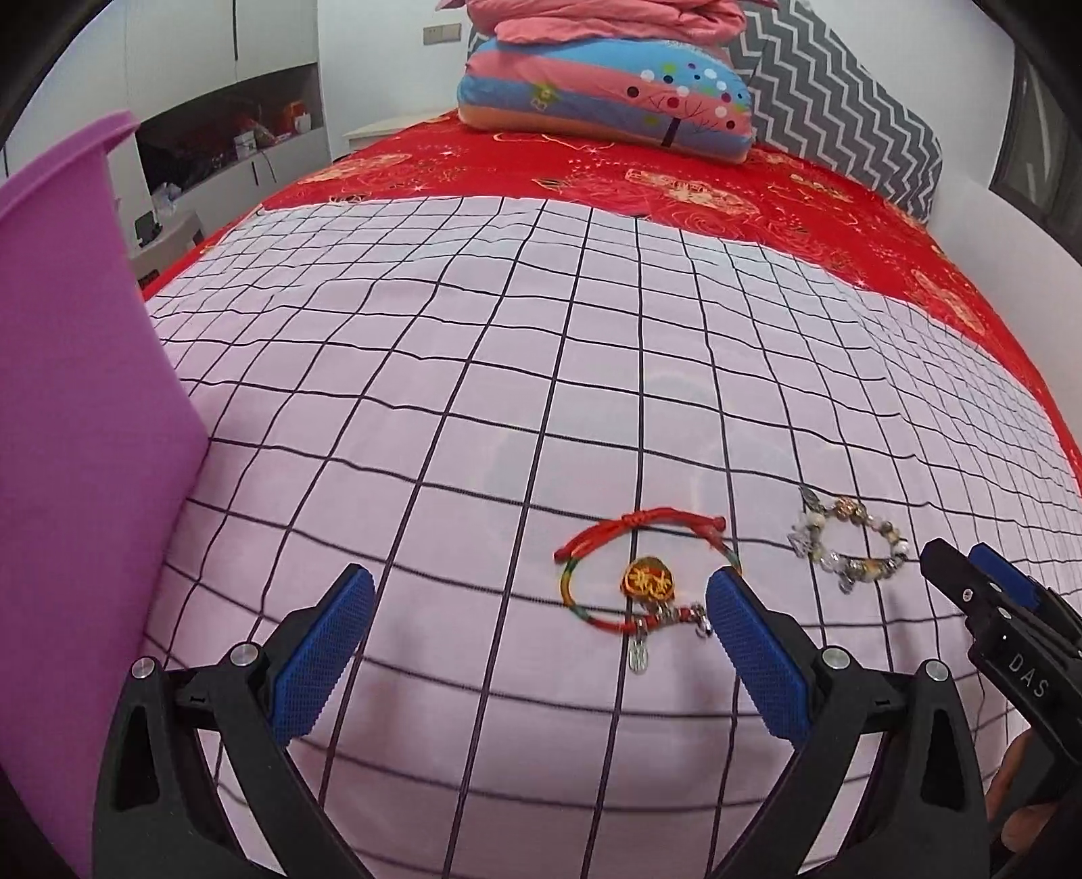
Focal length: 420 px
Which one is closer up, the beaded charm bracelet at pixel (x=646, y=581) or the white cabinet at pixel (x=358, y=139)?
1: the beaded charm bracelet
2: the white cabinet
1

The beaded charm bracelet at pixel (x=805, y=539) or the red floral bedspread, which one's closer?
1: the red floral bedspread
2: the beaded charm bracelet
2

